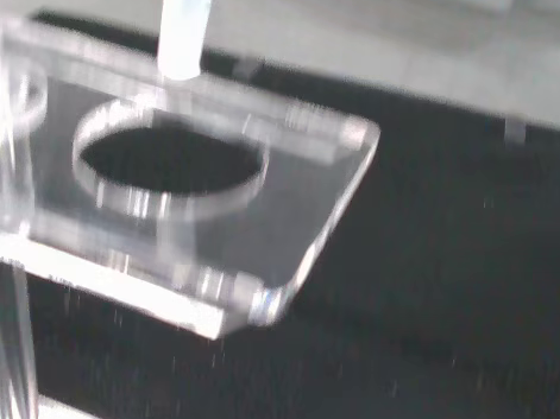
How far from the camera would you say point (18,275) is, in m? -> 0.241 meters
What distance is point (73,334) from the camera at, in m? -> 0.374 meters
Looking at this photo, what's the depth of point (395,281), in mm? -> 432 millimeters
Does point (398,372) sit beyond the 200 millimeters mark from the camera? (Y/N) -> Y
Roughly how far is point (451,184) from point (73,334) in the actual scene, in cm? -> 28.6 centimeters
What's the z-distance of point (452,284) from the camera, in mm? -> 436 millimeters
